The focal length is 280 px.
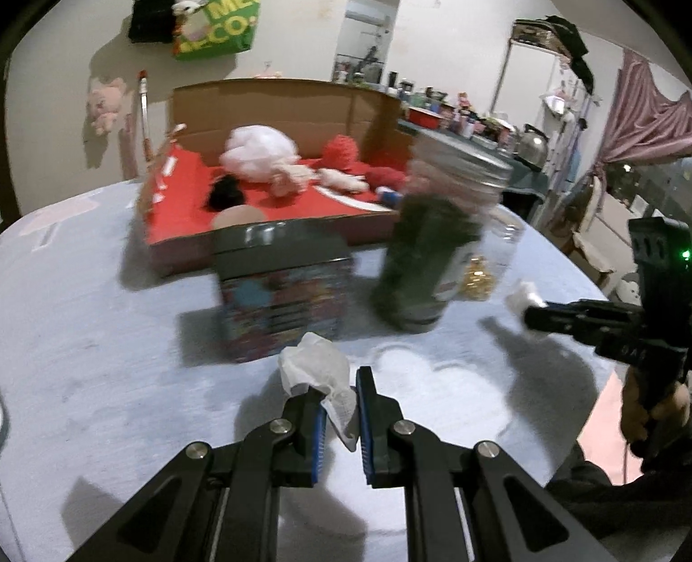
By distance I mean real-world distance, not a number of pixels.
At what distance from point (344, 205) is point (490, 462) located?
292mm

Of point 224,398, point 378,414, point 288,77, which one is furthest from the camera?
point 288,77

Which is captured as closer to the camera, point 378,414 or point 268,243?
point 378,414

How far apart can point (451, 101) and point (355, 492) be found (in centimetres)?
202.5

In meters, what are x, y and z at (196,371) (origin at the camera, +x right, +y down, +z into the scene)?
(-0.085, 0.050, 0.134)

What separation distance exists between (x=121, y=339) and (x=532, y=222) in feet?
9.06

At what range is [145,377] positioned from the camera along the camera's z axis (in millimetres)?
121

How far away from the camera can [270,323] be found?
137 millimetres

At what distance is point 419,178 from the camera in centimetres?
13.8

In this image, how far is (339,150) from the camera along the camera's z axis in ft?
1.20

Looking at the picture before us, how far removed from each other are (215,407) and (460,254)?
15.9 centimetres

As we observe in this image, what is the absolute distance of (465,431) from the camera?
5.32 inches

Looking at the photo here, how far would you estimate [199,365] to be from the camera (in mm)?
137

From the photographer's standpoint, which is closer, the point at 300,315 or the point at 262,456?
the point at 262,456

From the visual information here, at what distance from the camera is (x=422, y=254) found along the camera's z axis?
15.5 cm

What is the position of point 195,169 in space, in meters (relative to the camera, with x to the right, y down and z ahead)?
(-0.190, -0.147, 0.296)

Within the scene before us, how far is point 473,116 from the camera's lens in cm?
119.3

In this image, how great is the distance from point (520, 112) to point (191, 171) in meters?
2.12

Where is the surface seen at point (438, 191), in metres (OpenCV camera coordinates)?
(0.048, -0.047, 0.133)

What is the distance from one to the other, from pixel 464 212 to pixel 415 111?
4.106 feet

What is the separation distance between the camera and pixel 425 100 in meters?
1.29

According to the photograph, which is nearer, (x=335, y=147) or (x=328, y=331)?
(x=328, y=331)

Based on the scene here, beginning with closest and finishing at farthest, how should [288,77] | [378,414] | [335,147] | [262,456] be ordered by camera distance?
[262,456] → [378,414] → [335,147] → [288,77]
